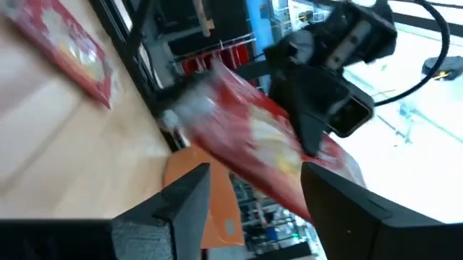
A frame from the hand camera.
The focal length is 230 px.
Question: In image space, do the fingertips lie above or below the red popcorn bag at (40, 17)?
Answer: below

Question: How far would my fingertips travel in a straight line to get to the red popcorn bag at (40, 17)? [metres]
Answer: 0.31 metres

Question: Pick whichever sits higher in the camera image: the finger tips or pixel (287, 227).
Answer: the finger tips

